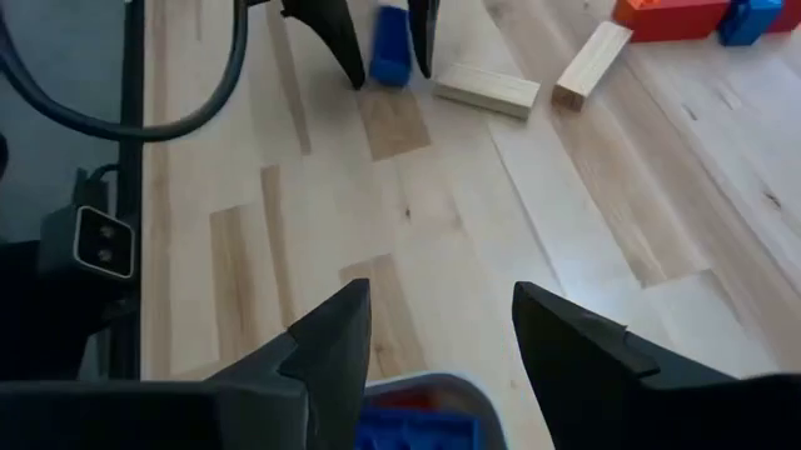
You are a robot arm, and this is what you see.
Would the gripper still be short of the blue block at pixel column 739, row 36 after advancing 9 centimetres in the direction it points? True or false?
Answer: True
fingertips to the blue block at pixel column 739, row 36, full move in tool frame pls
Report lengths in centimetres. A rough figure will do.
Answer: Go 23 centimetres right, 8 centimetres up and 23 centimetres forward.
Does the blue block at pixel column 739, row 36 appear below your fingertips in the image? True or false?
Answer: False.
